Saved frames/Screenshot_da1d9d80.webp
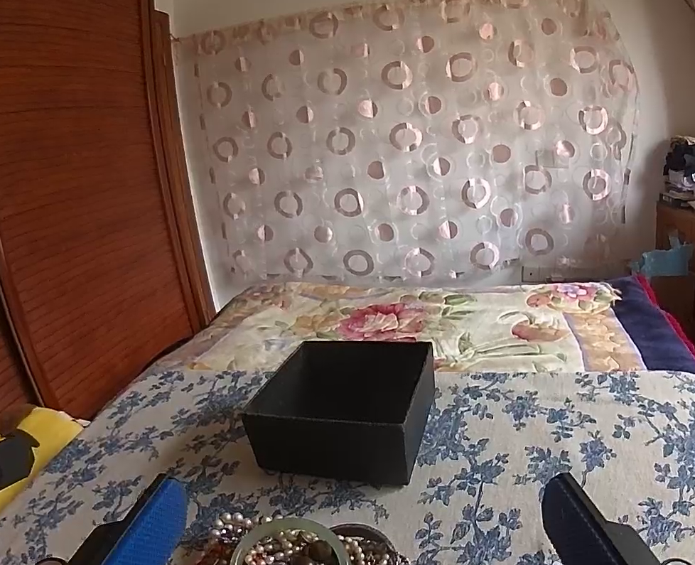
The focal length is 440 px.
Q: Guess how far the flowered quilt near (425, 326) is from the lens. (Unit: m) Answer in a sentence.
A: The z-distance from the camera to the flowered quilt near (425, 326) is 1.26 meters.
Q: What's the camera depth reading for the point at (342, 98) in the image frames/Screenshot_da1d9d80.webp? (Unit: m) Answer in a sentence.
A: The z-distance from the camera to the point at (342, 98) in the image frames/Screenshot_da1d9d80.webp is 2.09 meters.
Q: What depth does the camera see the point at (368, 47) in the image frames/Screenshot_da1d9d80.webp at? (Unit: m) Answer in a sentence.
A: The range from the camera to the point at (368, 47) in the image frames/Screenshot_da1d9d80.webp is 1.98 meters.
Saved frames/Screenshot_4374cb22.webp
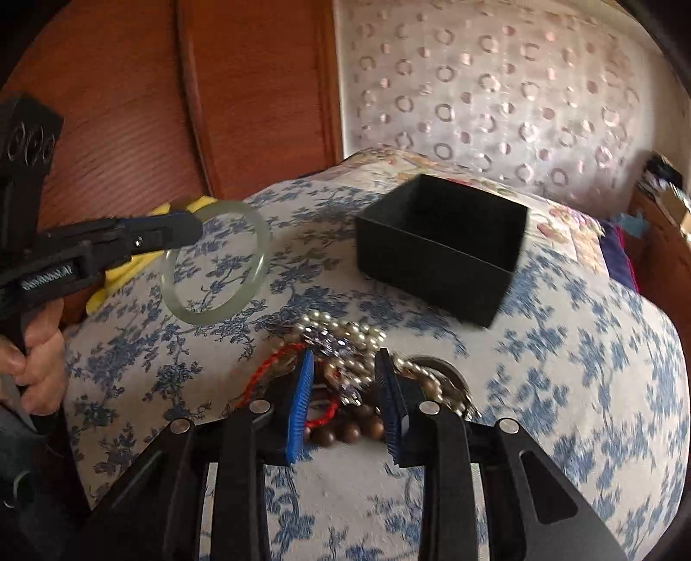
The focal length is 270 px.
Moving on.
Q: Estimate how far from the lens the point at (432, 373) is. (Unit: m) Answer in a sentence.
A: The point at (432, 373) lies at roughly 0.15 meters from the camera.
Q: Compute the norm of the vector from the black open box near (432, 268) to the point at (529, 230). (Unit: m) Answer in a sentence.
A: Taking depth into account, the black open box near (432, 268) and the point at (529, 230) are 0.91 meters apart.
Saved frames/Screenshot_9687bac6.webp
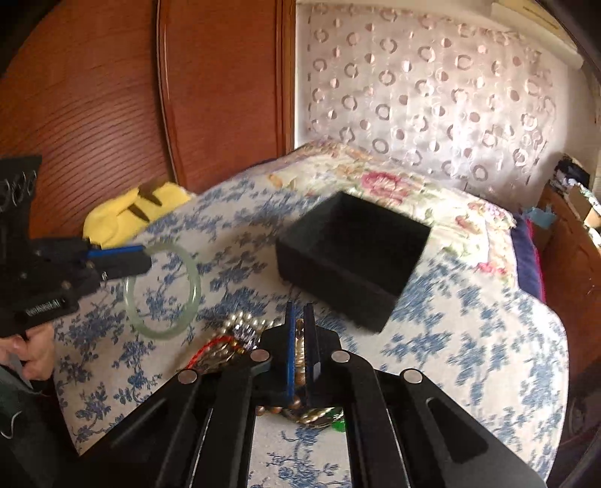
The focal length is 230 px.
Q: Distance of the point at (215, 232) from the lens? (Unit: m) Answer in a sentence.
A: From the look of it, the point at (215, 232) is 0.32 meters from the camera.
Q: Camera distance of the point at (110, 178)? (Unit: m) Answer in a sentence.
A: The picture puts the point at (110, 178) at a depth of 0.59 meters.
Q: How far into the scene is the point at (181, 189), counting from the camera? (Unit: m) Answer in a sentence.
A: From the lens, the point at (181, 189) is about 0.62 meters away.
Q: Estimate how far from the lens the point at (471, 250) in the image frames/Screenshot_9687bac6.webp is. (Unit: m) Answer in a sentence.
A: Along the camera's viewing axis, the point at (471, 250) in the image frames/Screenshot_9687bac6.webp is 0.71 meters out.
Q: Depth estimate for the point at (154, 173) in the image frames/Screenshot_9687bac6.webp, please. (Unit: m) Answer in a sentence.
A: The point at (154, 173) in the image frames/Screenshot_9687bac6.webp is at a depth of 0.76 meters.
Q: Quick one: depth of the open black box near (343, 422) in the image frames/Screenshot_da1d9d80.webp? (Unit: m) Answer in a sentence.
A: The z-distance from the camera to the open black box near (343, 422) in the image frames/Screenshot_da1d9d80.webp is 0.29 meters.
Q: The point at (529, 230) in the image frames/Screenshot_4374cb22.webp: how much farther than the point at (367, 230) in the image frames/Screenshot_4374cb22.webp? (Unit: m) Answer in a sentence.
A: The camera's distance to the point at (529, 230) in the image frames/Screenshot_4374cb22.webp is greater than its distance to the point at (367, 230) in the image frames/Screenshot_4374cb22.webp by 0.60 meters.
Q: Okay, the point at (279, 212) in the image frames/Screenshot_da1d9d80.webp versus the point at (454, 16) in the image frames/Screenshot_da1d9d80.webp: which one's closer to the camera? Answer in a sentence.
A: Between the point at (279, 212) in the image frames/Screenshot_da1d9d80.webp and the point at (454, 16) in the image frames/Screenshot_da1d9d80.webp, the one that comes first in depth is the point at (454, 16) in the image frames/Screenshot_da1d9d80.webp.
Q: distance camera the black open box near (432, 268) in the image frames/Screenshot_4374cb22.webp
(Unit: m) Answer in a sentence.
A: The black open box near (432, 268) in the image frames/Screenshot_4374cb22.webp has a depth from the camera of 0.18 meters.
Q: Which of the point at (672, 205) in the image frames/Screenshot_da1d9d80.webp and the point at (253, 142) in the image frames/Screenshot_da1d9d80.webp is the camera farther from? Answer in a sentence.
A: For the point at (672, 205) in the image frames/Screenshot_da1d9d80.webp versus the point at (253, 142) in the image frames/Screenshot_da1d9d80.webp, the deeper object is the point at (253, 142) in the image frames/Screenshot_da1d9d80.webp.
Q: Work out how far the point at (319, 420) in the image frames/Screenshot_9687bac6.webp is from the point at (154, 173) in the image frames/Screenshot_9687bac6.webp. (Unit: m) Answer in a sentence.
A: The point at (319, 420) in the image frames/Screenshot_9687bac6.webp and the point at (154, 173) in the image frames/Screenshot_9687bac6.webp sit about 0.96 meters from each other.
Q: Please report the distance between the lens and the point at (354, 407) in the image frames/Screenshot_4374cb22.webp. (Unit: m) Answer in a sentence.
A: Seen from the camera, the point at (354, 407) in the image frames/Screenshot_4374cb22.webp lies at a depth of 0.14 meters.
